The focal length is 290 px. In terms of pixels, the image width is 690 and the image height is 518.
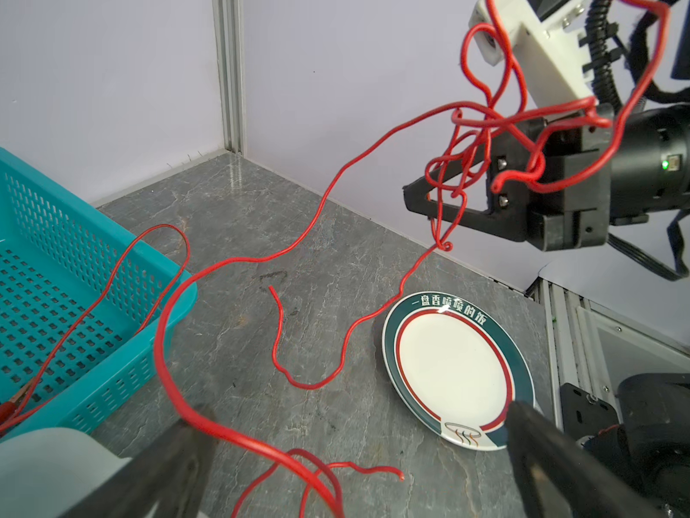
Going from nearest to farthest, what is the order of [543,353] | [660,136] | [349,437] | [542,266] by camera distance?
1. [660,136]
2. [349,437]
3. [543,353]
4. [542,266]

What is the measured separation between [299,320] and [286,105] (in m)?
0.43

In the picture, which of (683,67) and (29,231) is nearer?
(683,67)

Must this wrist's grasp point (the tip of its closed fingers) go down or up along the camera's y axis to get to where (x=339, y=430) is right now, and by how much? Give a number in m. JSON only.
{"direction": "down", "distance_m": 0.117}

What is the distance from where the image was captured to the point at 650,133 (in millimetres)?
146

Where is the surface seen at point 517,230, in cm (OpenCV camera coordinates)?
(10.5, -1.6, 17.2)

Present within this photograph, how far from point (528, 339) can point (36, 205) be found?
662 mm

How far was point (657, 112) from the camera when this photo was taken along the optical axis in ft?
0.50

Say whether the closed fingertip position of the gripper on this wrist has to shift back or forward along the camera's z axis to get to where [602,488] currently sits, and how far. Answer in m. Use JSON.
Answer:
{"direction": "back", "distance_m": 0.035}

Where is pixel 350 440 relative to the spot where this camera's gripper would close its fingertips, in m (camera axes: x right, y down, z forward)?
(0.003, 0.125, 0.207)

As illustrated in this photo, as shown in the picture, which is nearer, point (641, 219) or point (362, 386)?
point (641, 219)

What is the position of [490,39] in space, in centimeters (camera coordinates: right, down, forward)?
(8.9, -12.6, 17.3)

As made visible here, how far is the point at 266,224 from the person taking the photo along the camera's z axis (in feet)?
1.67

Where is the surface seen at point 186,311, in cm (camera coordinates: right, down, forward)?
(-13.2, 4.1, 25.0)

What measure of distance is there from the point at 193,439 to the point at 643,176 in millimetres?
229

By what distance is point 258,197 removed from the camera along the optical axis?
560 mm

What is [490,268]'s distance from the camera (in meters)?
0.59

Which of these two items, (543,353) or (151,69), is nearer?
(543,353)

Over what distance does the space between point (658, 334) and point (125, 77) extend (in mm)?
997

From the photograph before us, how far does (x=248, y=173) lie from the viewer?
61.0 centimetres

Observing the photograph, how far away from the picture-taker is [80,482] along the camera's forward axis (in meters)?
0.17

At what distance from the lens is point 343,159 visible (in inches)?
23.85

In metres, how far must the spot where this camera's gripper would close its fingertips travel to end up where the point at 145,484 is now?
0.06

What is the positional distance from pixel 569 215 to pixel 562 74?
73 millimetres

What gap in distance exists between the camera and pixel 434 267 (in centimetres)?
51.7

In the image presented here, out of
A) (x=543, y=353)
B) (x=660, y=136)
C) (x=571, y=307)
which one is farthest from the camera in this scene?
(x=571, y=307)

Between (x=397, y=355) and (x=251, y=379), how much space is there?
6.84 inches
